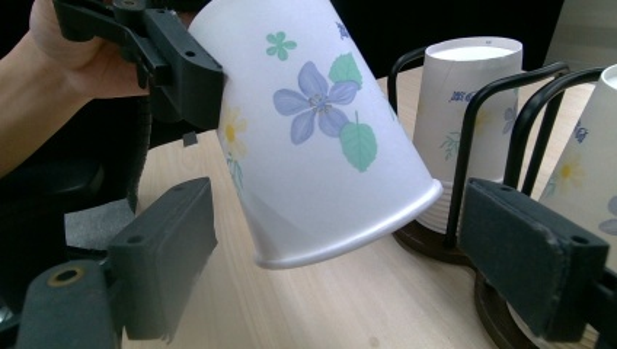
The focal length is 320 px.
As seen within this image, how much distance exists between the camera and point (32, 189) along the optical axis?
29.2 centimetres

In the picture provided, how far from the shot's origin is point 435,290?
210 mm

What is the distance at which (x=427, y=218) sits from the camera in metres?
0.237

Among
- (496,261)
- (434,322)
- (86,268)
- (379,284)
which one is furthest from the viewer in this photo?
(379,284)

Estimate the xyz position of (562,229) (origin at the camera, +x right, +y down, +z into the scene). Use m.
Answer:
(0.061, 0.013, 0.076)

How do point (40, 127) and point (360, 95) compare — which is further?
point (40, 127)

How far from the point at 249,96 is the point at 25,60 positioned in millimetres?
215

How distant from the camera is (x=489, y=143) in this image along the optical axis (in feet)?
0.623

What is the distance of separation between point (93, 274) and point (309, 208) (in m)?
0.049

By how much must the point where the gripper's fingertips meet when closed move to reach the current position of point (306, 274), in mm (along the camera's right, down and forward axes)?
(-10, 69, 126)

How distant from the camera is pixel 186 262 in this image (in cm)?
8.8

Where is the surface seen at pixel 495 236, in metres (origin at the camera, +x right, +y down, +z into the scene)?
(0.055, 0.018, 0.092)

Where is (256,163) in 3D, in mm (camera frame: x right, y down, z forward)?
(-13, -3, 80)

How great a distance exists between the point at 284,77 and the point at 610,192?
12.3 cm

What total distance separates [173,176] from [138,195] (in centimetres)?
4.6

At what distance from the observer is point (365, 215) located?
0.074 m

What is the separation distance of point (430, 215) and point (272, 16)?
0.198 meters

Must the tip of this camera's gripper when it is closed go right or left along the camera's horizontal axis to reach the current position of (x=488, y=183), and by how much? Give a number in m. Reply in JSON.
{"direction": "right", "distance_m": 0.049}

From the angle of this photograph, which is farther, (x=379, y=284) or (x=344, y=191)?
(x=379, y=284)

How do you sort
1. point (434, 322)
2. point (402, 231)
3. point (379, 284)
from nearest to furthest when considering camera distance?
point (434, 322) < point (379, 284) < point (402, 231)

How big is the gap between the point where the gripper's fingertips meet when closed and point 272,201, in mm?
37

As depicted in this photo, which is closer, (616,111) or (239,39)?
(239,39)

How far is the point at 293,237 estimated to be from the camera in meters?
0.078

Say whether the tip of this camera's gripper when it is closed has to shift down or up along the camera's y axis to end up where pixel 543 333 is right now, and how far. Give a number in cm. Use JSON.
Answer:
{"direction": "down", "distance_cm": 3.3}

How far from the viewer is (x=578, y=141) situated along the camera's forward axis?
0.401 ft

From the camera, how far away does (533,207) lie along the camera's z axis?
0.284ft

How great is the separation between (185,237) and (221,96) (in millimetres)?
40
